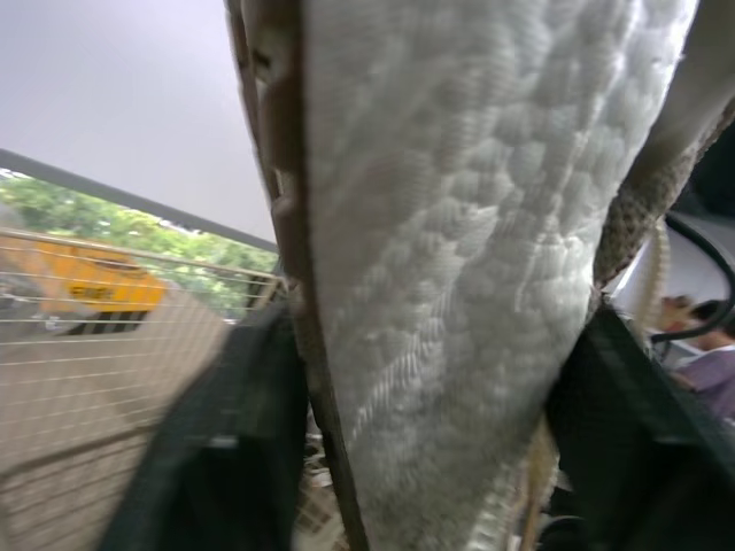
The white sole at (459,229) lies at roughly 0.06 m from the camera.
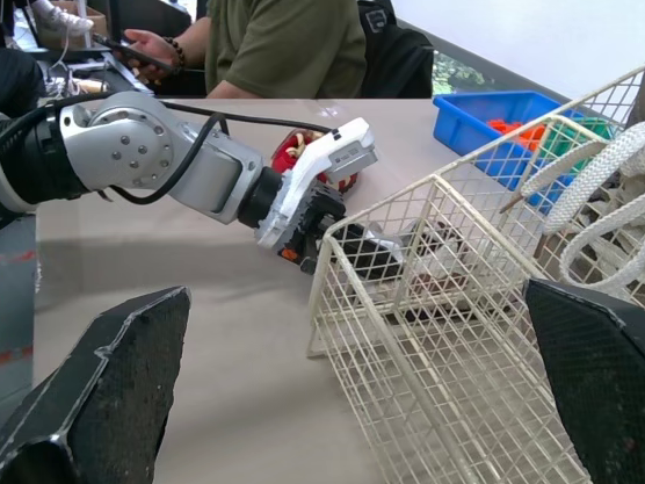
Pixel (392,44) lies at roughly 0.92 m from the camera.
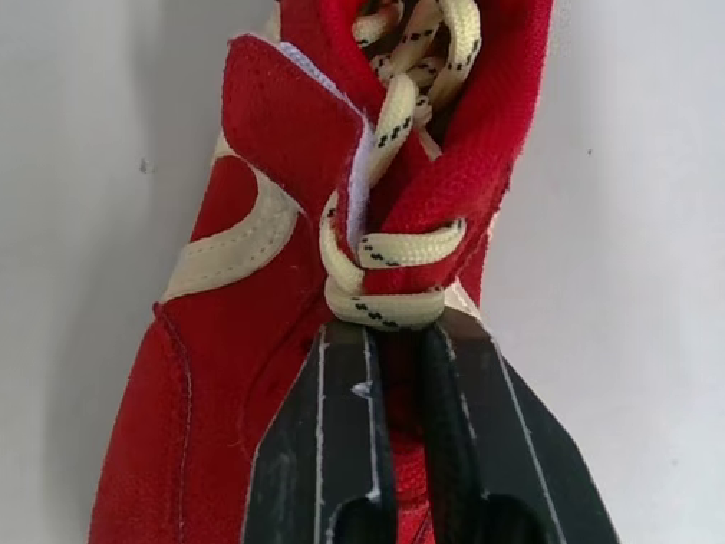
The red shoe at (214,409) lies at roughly 0.10 m from the camera.
